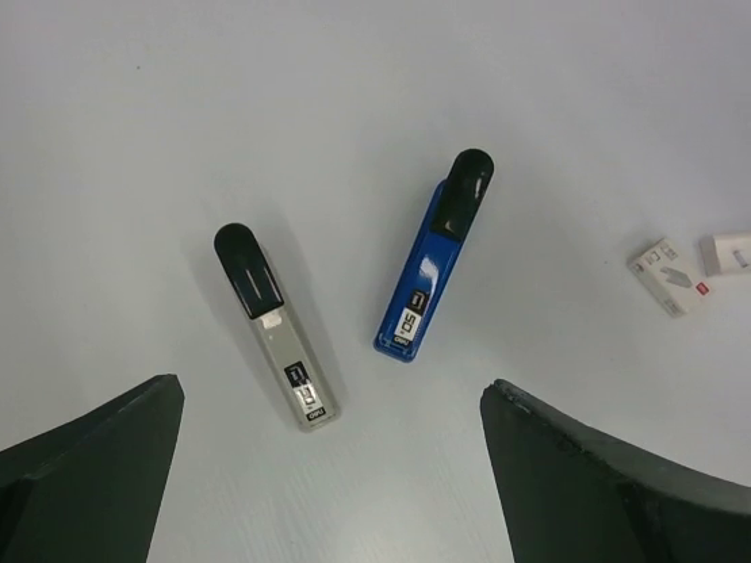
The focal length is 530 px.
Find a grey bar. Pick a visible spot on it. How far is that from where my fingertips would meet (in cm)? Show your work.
Where the fingertips would meet: at (328, 393), depth ≈ 14.9 cm
Grey bar: at (276, 332), depth ≈ 34.7 cm
Ahead = object depth − fingertip depth = 34.7 − 14.9 = 19.8 cm
Right of the fingertips ≈ -3.3 cm
Down from the fingertips ≈ -1.5 cm
Total distance = √(ahead² + right² + down²) = √(19.8² + (-3.3)² + (-1.5)²) = 20.1 cm
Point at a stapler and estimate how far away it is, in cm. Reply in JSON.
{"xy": [433, 279], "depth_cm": 35.7}
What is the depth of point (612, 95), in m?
0.432
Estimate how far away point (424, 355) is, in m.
0.393
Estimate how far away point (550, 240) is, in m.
0.409
